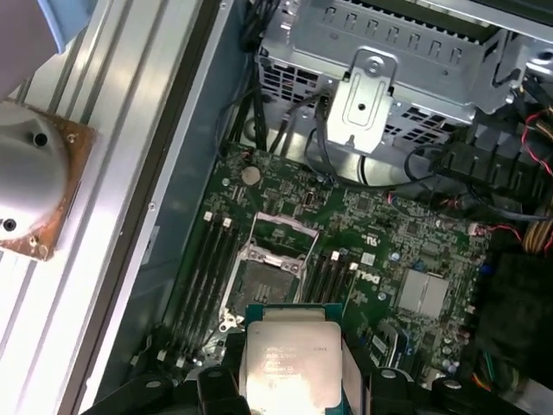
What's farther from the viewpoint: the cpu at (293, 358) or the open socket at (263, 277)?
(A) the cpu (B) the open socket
(B) the open socket
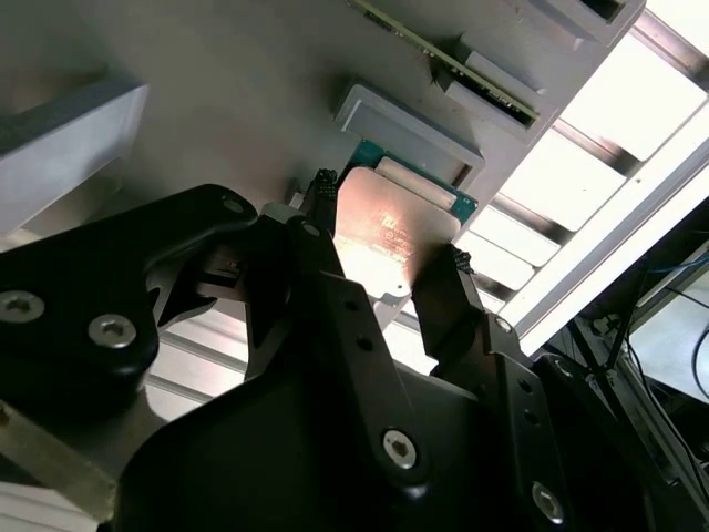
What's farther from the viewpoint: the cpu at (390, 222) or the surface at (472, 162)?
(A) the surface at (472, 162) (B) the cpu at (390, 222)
(A) the surface at (472, 162)
